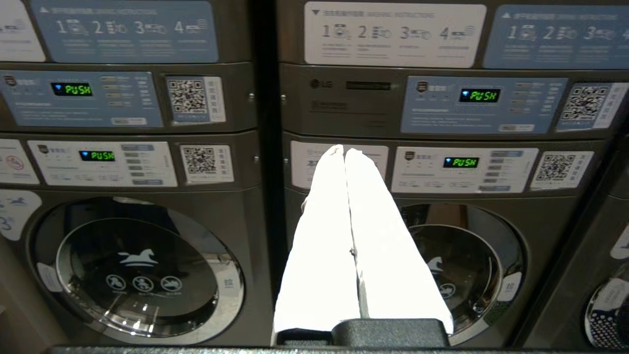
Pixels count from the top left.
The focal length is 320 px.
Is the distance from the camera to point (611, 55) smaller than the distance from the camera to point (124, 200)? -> yes
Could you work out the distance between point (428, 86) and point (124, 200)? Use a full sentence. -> Point (428, 86) and point (124, 200) are 26.4 inches apart.
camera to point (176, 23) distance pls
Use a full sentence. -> Seen from the camera, point (176, 23) lies at a depth of 21.1 inches.
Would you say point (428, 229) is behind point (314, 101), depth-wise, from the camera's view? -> yes
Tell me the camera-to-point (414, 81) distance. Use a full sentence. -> Along the camera's viewing axis, point (414, 81) is 22.3 inches out.
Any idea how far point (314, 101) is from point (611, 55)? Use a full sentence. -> Measured in 3D, the distance from point (314, 101) to point (611, 55) is 19.7 inches.
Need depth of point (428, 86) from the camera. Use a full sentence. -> In camera coordinates, point (428, 86) has a depth of 22.5 inches.
